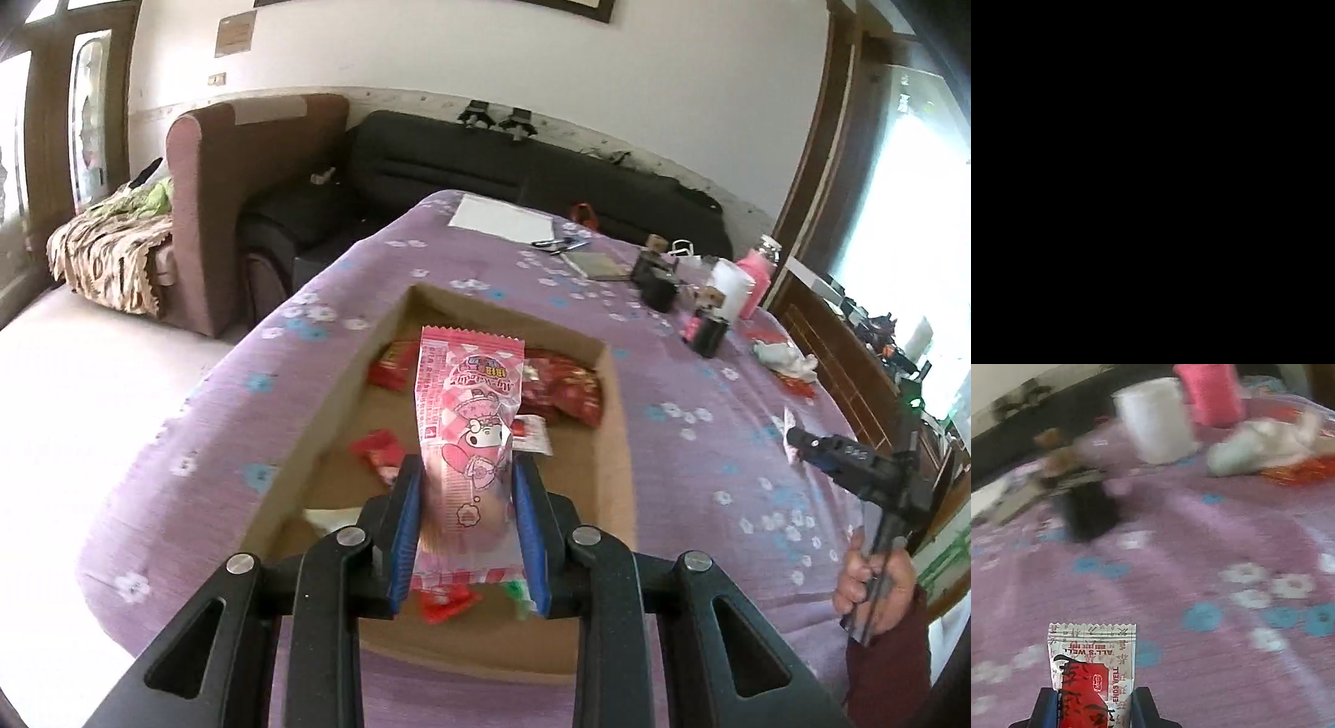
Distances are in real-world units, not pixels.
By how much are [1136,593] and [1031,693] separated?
105 mm

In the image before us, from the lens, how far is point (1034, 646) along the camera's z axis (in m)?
0.21

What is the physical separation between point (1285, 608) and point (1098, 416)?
1370 millimetres

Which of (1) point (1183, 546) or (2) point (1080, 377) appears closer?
(1) point (1183, 546)

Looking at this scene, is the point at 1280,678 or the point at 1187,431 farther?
the point at 1187,431

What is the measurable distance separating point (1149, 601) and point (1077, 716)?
0.12 metres

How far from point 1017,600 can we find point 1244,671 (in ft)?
0.68

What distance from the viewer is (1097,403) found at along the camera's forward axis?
1330mm

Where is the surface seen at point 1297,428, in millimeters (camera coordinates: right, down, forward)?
(143, -120, 263)

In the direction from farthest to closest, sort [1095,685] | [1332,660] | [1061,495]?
[1061,495] > [1332,660] > [1095,685]

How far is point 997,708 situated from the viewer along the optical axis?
17.3cm

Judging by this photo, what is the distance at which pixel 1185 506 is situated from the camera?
28.2 centimetres

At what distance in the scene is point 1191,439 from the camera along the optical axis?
1.302 ft

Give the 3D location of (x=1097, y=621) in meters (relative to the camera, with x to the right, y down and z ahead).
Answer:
(-0.040, 0.055, 0.214)

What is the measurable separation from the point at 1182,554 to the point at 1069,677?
0.506ft

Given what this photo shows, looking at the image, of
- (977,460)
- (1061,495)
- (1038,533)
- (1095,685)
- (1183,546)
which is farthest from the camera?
(977,460)

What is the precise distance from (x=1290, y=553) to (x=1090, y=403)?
136.8 centimetres

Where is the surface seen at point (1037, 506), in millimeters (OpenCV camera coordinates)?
(-168, -64, 436)

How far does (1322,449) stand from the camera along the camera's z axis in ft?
0.88

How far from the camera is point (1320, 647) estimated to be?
0.15 meters

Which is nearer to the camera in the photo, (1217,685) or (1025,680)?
(1217,685)

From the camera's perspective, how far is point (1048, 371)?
1397 mm

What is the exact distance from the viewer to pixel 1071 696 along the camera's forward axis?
101 millimetres
